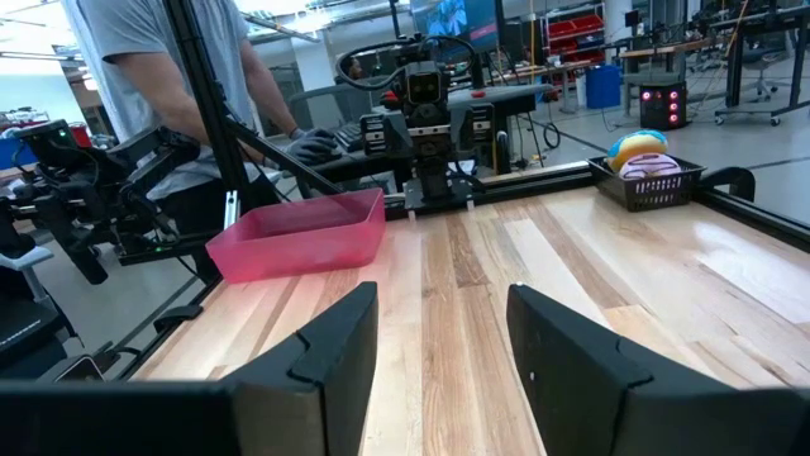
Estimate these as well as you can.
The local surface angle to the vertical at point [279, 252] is 2 deg.
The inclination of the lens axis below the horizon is 21 deg.
